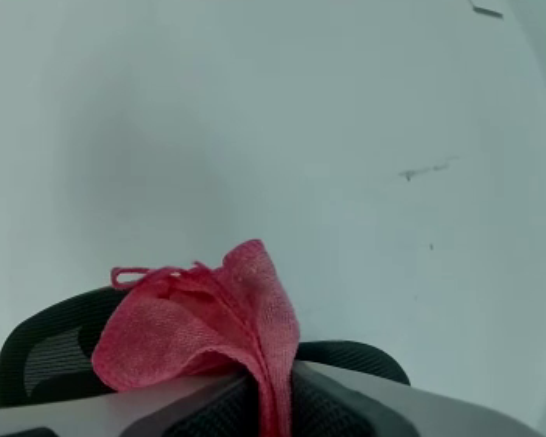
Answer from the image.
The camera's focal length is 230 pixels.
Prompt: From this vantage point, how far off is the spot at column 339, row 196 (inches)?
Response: About 10.9 inches.

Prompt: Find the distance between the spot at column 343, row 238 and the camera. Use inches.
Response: About 10.9 inches.

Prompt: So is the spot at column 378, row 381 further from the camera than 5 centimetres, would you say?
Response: Yes.

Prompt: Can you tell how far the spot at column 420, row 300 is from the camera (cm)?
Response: About 27.0 centimetres.

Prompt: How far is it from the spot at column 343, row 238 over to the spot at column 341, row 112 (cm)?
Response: About 15.7 centimetres.

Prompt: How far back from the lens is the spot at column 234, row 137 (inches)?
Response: About 11.2 inches.

